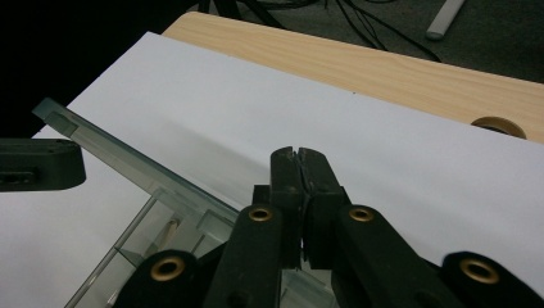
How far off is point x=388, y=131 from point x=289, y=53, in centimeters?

20.5

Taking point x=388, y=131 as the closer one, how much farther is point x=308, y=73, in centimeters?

9.9

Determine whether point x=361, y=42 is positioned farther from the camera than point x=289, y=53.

yes

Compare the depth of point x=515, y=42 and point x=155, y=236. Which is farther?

point x=515, y=42

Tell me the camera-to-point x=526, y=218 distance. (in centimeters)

22.1

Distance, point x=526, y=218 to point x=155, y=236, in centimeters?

32.4

